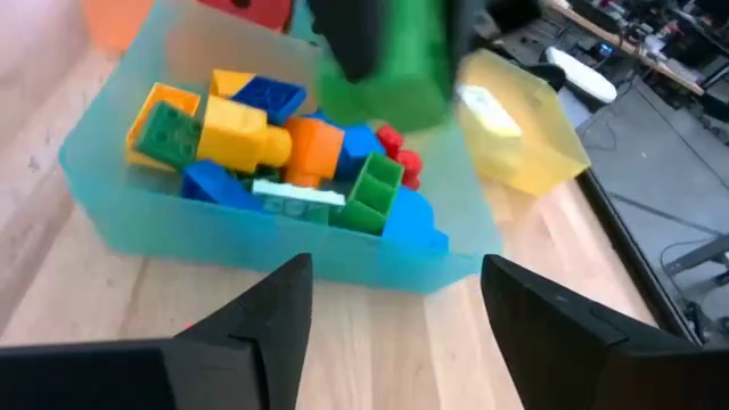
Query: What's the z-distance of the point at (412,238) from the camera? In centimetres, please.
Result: 26.4 centimetres
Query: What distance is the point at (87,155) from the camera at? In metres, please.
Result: 0.181 metres
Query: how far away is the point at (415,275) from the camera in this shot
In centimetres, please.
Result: 25.1 centimetres
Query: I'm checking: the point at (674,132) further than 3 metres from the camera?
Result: yes
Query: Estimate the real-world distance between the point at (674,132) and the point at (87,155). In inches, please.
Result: 212.3 inches
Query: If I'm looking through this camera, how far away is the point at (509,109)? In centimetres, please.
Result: 52.9 centimetres
